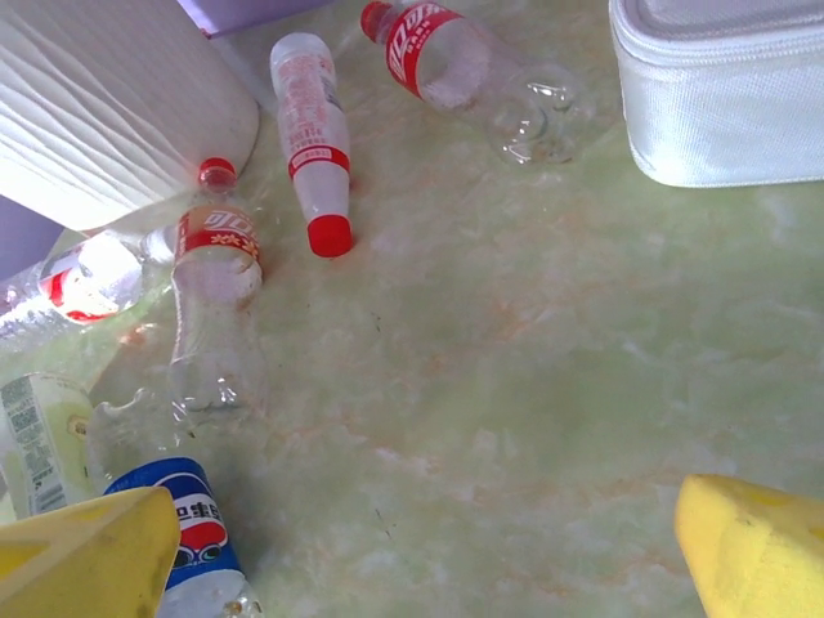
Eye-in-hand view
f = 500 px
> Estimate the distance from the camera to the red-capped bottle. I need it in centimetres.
About 36.7 cm
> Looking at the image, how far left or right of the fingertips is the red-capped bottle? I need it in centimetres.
Left 7.7 cm
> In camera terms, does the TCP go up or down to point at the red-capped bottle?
Up
